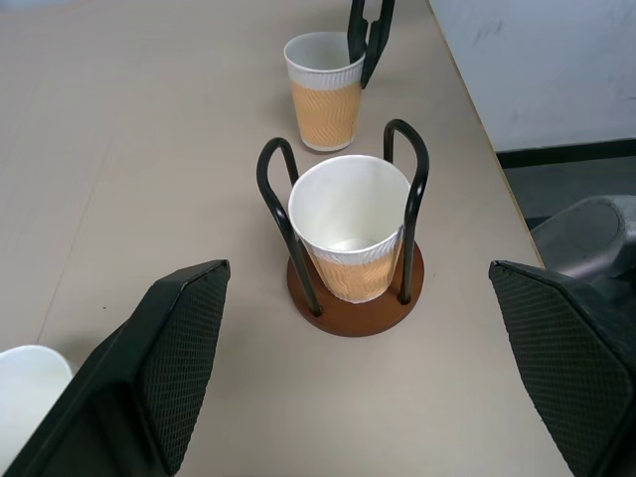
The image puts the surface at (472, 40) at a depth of 86.2 centimetres.
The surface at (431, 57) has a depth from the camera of 43.9 centimetres.
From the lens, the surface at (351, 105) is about 33.2 centimetres away.
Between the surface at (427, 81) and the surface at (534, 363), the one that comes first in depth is the surface at (534, 363).
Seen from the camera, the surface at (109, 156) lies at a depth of 42.7 centimetres.
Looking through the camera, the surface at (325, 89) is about 31.4 centimetres away.
